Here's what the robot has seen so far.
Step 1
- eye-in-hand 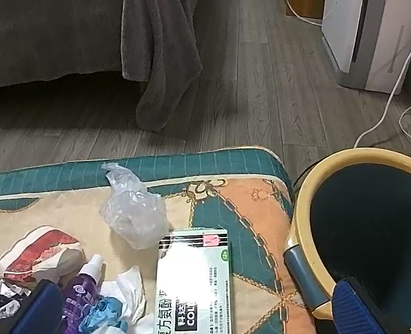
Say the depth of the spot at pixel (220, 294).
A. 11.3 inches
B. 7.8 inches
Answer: A.
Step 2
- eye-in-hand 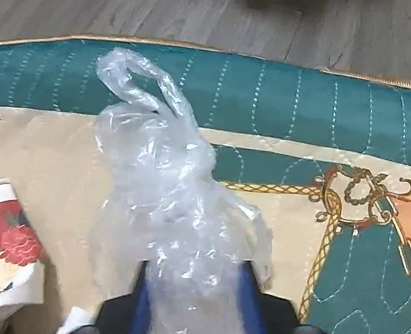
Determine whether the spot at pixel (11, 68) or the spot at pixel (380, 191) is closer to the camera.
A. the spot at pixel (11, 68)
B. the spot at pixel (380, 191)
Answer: B.
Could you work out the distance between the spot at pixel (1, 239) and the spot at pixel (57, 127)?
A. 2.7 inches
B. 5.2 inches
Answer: A.
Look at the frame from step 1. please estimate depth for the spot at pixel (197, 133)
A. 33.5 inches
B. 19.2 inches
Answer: A.
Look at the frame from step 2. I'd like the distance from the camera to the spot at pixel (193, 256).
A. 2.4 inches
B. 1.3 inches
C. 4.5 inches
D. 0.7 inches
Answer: C.
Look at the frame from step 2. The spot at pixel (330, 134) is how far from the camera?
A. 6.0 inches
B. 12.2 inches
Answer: A.
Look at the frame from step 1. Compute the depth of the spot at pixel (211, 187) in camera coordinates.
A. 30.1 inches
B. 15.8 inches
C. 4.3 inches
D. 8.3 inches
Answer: B.
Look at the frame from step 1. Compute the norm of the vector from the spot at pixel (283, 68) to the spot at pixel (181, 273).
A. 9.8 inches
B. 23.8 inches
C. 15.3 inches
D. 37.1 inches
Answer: D.
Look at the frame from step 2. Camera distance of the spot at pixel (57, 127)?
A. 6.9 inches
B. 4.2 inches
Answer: A.
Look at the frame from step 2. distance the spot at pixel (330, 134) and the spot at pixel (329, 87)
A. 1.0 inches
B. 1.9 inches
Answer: A.
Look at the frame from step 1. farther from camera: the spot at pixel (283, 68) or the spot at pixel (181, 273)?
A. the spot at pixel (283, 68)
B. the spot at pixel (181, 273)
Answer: A.
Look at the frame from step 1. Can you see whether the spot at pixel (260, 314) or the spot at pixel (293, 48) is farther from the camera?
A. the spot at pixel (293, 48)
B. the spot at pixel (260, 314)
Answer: A.
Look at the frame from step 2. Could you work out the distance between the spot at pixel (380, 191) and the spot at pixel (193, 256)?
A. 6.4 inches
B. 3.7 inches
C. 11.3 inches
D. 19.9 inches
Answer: B.
